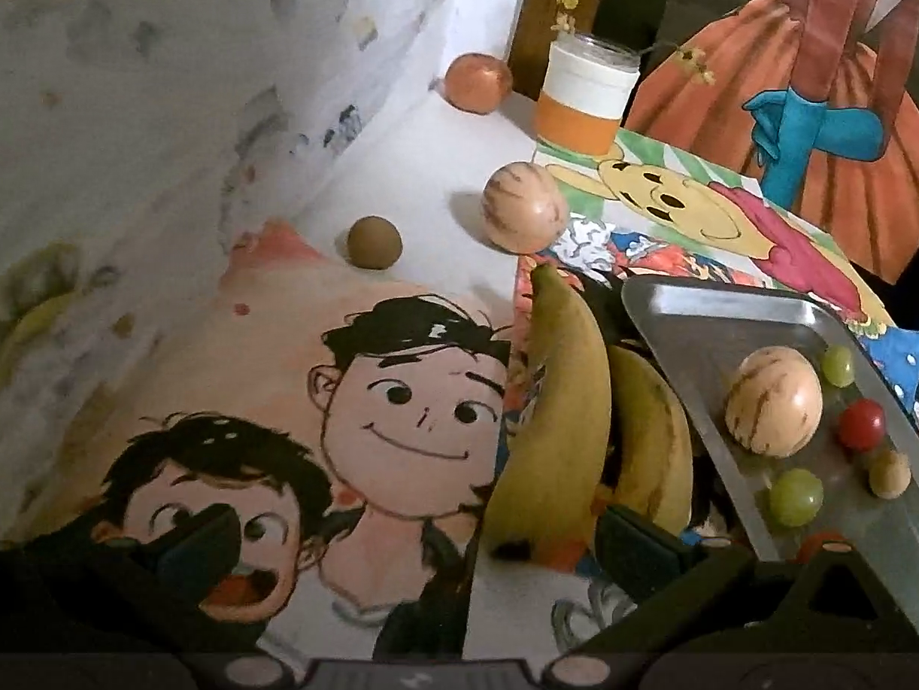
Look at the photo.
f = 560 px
Scrolling through this picture from its lower end, which of the small round brownish-green fruit at pixel (372, 244) or the long yellow banana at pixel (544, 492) do you come across first? -> the long yellow banana
If the long yellow banana were pulled directly toward the small round brownish-green fruit at pixel (372, 244), would it move to the right or left in the image? -> left
Would a gripper moving from the small round brownish-green fruit at pixel (372, 244) to the long yellow banana need to go rightward in the frame? -> yes
To crop the small round brownish-green fruit at pixel (372, 244) out of the photo while keeping the long yellow banana, which edge should you trim from: bottom or top? -> top
Would it be a mistake to say the small round brownish-green fruit at pixel (372, 244) is farther from the camera than the long yellow banana? -> no
